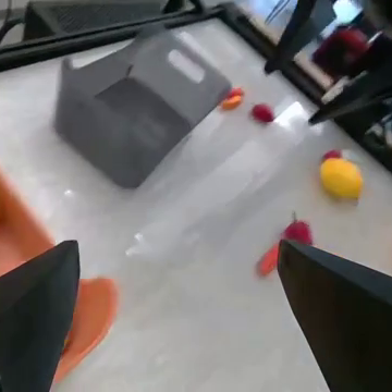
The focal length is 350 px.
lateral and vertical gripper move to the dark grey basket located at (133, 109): left 0.028m; up 0.008m
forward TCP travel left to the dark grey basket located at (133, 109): 0.384m
